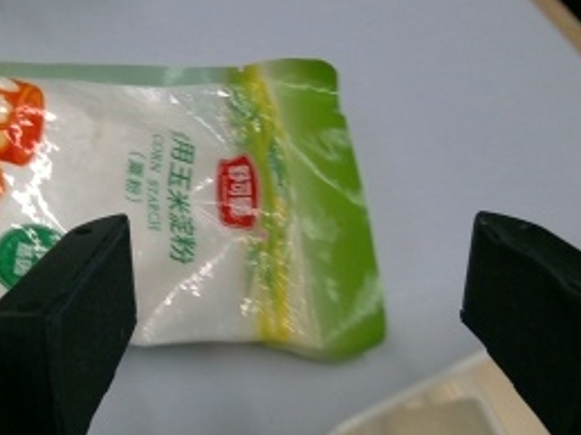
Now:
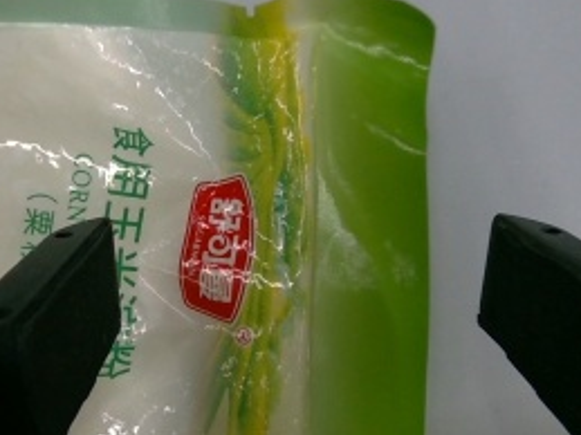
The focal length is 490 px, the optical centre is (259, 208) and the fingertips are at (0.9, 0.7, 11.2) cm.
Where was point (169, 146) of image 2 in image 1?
[201, 139]
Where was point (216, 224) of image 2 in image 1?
[234, 178]
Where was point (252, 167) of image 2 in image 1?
[250, 149]
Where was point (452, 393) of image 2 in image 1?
[395, 290]
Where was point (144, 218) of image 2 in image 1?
[192, 174]
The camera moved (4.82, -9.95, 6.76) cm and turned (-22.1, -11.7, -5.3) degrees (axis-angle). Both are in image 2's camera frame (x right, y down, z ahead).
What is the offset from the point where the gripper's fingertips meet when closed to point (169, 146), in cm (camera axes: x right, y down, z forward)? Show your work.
In image 1: (201, 139)
Lens distortion: small
Without the rotation = (201, 139) rotated by (22.1, 11.7, 5.3) degrees = (319, -77)
Disparity in y = -77 − 146 = -223 px
Pixels from centre = -77 − 208 = -285 px
Depth = (focal length × move down − pixels from centre × move ahead) ÷ disparity = (490 × (-9.95) − (-285) × 6.76) ÷ (-223) = (-4875.5 − (-1926.6)) ÷ (-223) = -2948.9 ÷ (-223) = 13.2 cm
Right of the camera = (x − centre x) × depth ÷ focal length = (169 − 259) × 13.2 ÷ 490 = -2.4 cm
Down from the camera = (y − centre y) × depth ÷ focal length = (146 − 208) × 13.2 ÷ 490 = -1.7 cm
From the fingertips = (right, down, depth) − fingertips = (-2.4, -1.7, 13.2) − (0.9, 0.7, 11.2) = (-3.3, -2.4, 2.0) cm
Between the fingers? no
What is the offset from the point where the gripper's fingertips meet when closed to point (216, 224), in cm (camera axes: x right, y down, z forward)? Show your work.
In image 1: (234, 178)
Lens distortion: small
Without the rotation = (234, 178) rotated by (22.1, 11.7, 5.3) degrees = (351, -26)
Disparity in y = -26 − 224 = -250 px
Pixels from centre = -26 − 208 = -234 px
Depth = (focal length × move down − pixels from centre × move ahead) ÷ disparity = (490 × (-9.95) − (-234) × 6.76) ÷ (-250) = (-4875.5 − (-1581.84)) ÷ (-250) = -3293.66 ÷ (-250) = 13.2 cm
Right of the camera = (x − centre x) × depth ÷ focal length = (216 − 259) × 13.2 ÷ 490 = -1.2 cm
Down from the camera = (y − centre y) × depth ÷ focal length = (224 − 208) × 13.2 ÷ 490 = 0.4 cm
From the fingertips = (right, down, depth) − fingertips = (-1.2, 0.4, 13.2) − (0.9, 0.7, 11.2) = (-2.1, -0.3, 2.0) cm
Between the fingers? no
